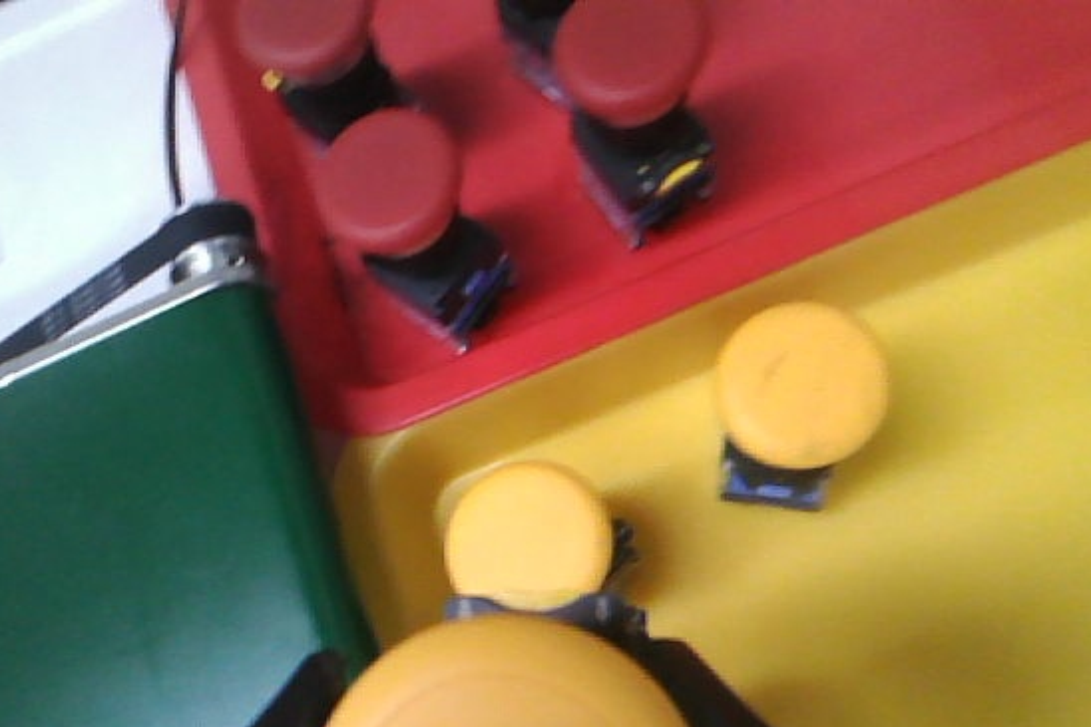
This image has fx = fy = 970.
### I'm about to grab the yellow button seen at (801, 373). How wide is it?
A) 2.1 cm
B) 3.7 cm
B

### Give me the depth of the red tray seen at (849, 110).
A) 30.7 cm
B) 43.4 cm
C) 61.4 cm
A

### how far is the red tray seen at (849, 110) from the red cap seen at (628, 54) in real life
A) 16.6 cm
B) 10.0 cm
B

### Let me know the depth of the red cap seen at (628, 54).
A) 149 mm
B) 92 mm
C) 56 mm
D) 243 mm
D

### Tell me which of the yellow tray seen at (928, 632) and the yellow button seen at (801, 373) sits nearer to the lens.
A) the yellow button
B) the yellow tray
A

